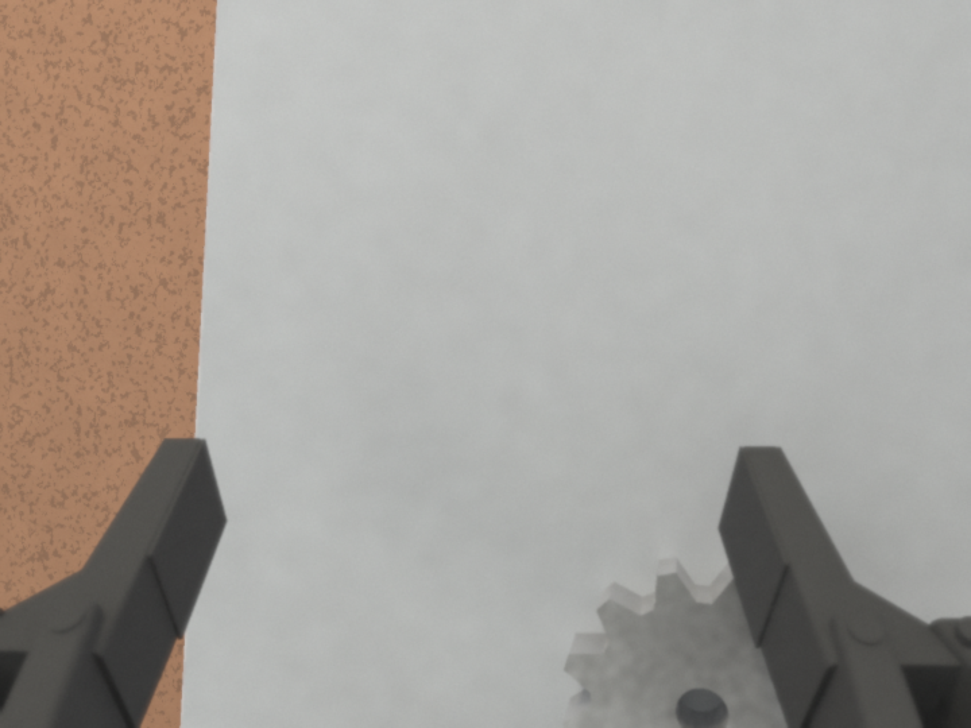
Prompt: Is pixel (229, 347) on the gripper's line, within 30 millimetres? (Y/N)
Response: N.

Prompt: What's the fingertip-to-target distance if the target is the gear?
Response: ~56 millimetres.

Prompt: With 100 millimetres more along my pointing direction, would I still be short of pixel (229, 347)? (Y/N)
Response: N.

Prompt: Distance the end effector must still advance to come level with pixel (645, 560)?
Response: ~8 millimetres.

